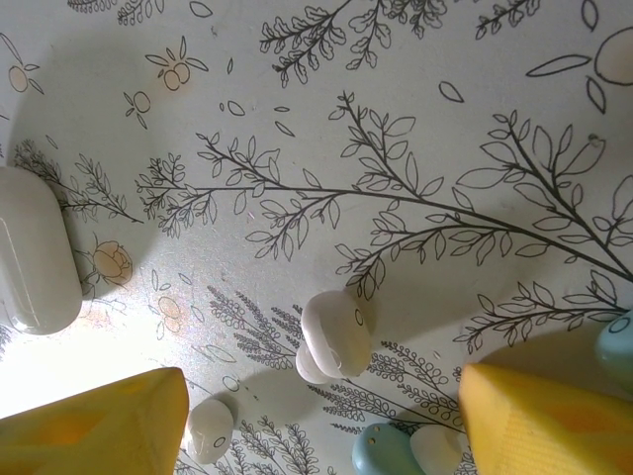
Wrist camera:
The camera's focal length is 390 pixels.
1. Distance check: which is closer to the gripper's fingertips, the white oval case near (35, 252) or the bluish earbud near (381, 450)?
bluish earbud
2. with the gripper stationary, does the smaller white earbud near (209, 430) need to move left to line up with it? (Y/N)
N.
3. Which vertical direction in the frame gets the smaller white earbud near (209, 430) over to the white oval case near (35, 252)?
up
